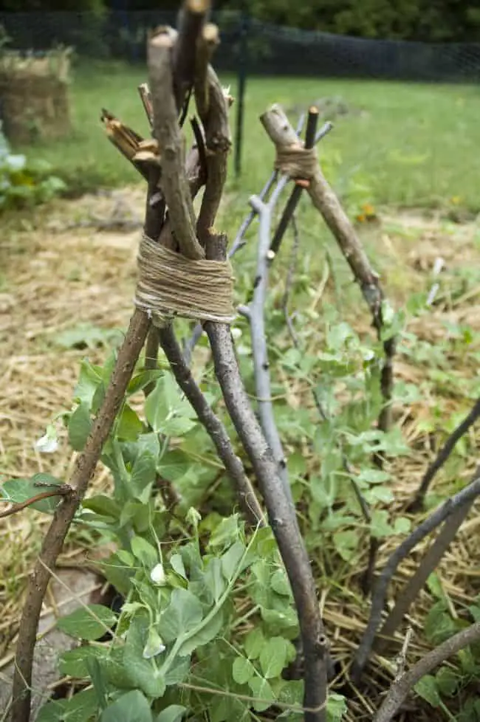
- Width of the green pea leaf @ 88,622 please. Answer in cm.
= 3.4
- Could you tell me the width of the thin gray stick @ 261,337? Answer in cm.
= 1.6
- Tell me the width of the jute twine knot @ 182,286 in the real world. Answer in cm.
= 9.4
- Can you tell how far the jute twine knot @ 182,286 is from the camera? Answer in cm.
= 97.3
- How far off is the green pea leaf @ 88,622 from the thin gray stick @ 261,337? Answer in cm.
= 42.3
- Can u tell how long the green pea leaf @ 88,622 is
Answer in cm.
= 5.8
